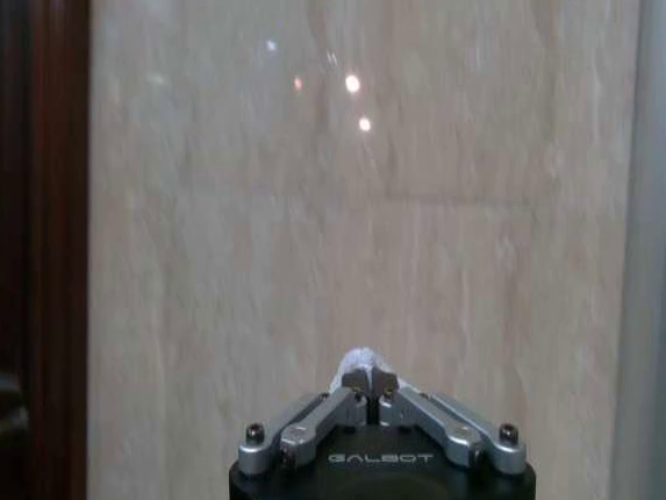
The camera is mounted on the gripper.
From the viewpoint, point (79, 229) is farther than point (522, 201) by approximately 3.0 in.
Between point (451, 13) and point (126, 379), the distance is 14.7 in.
The camera is separated from point (424, 1) by 11.9 in.
Point (451, 13) is at a depth of 11.7 in.
The camera is separated from point (126, 379) by 14.1 in.
Between point (663, 197) and point (216, 441), the one closer to the camera is point (663, 197).
